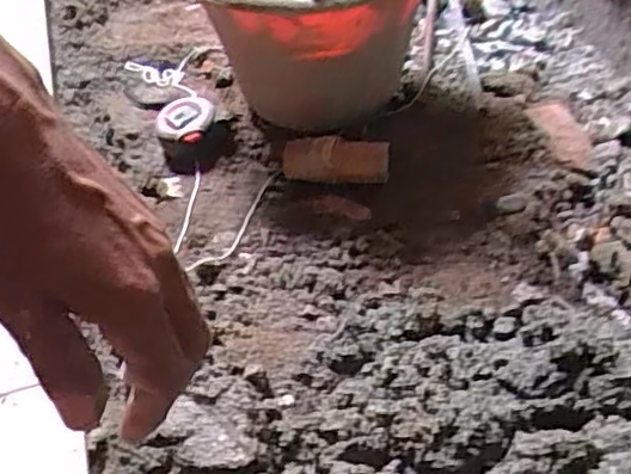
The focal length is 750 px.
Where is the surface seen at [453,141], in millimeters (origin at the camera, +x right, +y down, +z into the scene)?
(120, -83, 654)

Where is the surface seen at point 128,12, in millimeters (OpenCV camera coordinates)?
(-231, -278, 919)

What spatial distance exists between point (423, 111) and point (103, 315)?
1.490 ft

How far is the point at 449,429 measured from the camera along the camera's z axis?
378mm

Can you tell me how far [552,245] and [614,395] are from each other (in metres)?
0.199

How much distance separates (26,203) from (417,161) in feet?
1.360

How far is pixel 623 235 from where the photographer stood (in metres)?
0.586

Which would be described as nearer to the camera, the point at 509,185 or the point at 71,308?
the point at 71,308

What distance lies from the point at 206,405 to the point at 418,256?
0.212m

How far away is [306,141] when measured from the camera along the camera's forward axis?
670 mm

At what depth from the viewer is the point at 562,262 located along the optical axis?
0.565m

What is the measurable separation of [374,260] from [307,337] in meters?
0.087

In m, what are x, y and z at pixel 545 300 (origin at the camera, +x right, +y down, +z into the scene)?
(0.164, 0.045, 0.539)

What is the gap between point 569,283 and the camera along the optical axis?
55.3 centimetres

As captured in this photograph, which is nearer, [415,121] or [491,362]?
[491,362]

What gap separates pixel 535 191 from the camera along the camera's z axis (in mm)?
605

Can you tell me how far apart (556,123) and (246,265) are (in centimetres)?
29.8

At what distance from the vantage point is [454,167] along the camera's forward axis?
2.085ft

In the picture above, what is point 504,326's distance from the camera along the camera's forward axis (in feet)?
1.705

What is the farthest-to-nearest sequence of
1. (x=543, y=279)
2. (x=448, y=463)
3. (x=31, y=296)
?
1. (x=543, y=279)
2. (x=448, y=463)
3. (x=31, y=296)

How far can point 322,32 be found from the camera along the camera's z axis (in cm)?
57.5

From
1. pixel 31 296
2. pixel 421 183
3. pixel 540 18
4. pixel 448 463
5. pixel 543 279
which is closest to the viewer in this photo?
pixel 31 296

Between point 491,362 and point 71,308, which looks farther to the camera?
point 491,362
